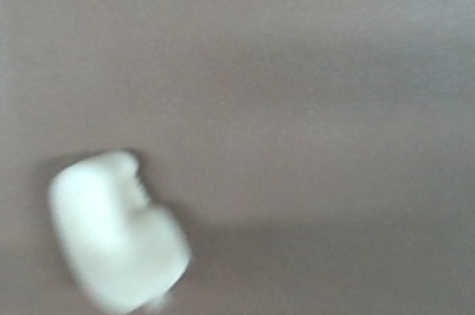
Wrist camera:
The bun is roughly 2.0 in across.
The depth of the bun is 11.0 in.
